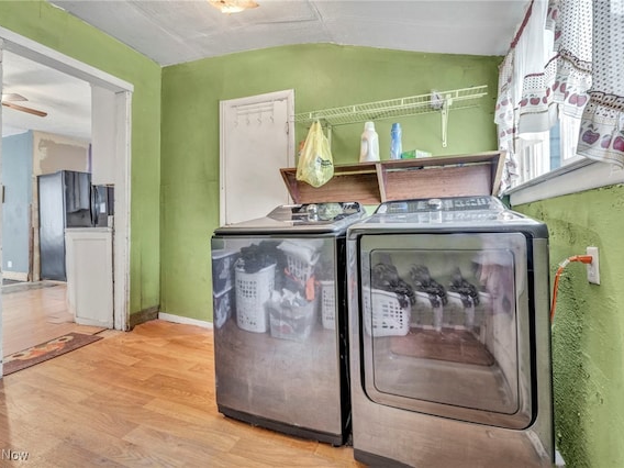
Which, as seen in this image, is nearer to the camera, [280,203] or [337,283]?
[337,283]

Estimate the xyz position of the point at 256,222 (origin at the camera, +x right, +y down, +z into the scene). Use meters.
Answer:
(-0.29, -0.06, 1.63)

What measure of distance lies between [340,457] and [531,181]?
4.88 feet

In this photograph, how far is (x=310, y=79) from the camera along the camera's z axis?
247 centimetres

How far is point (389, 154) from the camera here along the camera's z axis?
7.37 feet

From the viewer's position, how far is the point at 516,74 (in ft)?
5.31

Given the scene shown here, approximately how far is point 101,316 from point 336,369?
99.3 inches

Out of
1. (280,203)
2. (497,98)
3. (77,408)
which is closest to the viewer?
(77,408)

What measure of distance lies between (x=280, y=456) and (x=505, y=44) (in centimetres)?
253

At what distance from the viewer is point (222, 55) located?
9.12ft

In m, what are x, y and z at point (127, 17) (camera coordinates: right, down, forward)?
(-1.34, -1.59, 2.29)

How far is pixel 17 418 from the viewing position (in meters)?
1.53

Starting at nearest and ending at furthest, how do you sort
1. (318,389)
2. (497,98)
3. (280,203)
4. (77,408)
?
(318,389)
(77,408)
(497,98)
(280,203)

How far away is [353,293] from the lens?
119 cm

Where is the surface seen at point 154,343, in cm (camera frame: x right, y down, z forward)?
(-123, 86, 245)

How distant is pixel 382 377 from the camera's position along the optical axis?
1155 millimetres

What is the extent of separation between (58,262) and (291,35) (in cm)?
512

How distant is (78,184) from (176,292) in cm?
362

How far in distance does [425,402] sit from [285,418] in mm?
630

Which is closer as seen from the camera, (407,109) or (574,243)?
(574,243)

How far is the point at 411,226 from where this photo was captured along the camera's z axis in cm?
112

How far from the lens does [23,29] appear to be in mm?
2045

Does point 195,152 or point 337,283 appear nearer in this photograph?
point 337,283
